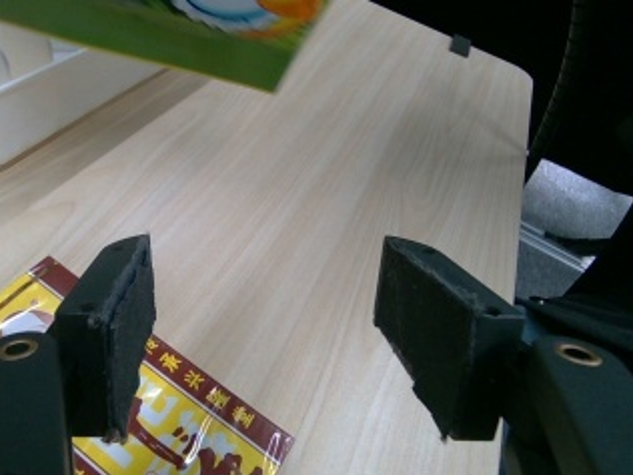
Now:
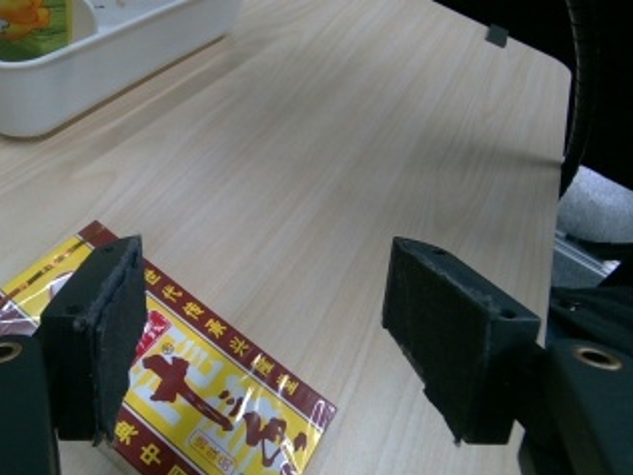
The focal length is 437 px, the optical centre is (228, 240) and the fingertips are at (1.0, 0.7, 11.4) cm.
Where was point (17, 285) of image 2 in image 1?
out of view
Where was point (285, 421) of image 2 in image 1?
[241, 456]
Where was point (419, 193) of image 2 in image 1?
[383, 209]
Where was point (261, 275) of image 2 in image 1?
[222, 302]
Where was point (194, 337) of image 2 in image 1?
[148, 373]
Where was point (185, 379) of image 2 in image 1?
[138, 418]
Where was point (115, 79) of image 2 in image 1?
[72, 106]
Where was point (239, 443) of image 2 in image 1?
out of view
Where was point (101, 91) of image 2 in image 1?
[58, 120]
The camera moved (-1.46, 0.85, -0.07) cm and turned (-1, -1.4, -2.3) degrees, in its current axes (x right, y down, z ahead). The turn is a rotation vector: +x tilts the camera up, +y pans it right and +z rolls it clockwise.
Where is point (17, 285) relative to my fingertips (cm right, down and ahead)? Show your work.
Match in image 1: out of view, so can't triangulate
Estimated depth ≈ 15.7 cm
Right of the camera = (x - centre x) × depth / focal length = (17 - 228) × 15.7 / 437 = -7.6 cm
Down from the camera = (y - centre y) × depth / focal length = (285 - 240) × 15.7 / 437 = 1.6 cm
Offset = (right, down, depth) - fingertips = (-7.6, 1.6, 15.7) - (1.0, 0.7, 11.4) = (-8.6, 0.9, 4.3) cm
If I closed now, would that point be between the fingertips? no
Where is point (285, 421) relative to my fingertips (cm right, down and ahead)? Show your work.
Match in image 1: (241, 456)
Lens distortion: small
With the camera's turn undone = (241, 456) rotated by (1, 1.4, 2.3) degrees = (243, 447)
Parallax in x = 243 - 285 = -42 px
Pixels from centre = 243 - 228 = 15 px
Depth = (focal length × move right - pixels from centre × move ahead) / parallax = (437 × (-1.46) - 15 × (-0.07)) / (-42) = (-638.02 - (-1.05)) / (-42) = -636.97 / (-42) = 15.2 cm
Right of the camera = (x - centre x) × depth / focal length = (285 - 228) × 15.2 / 437 = 2.0 cm
Down from the camera = (y - centre y) × depth / focal length = (421 - 240) × 15.2 / 437 = 6.3 cm
Offset = (right, down, depth) - fingertips = (2.0, 6.3, 15.2) - (1.0, 0.7, 11.4) = (1.0, 5.6, 3.8) cm
If I closed now, would that point be between the fingertips? no
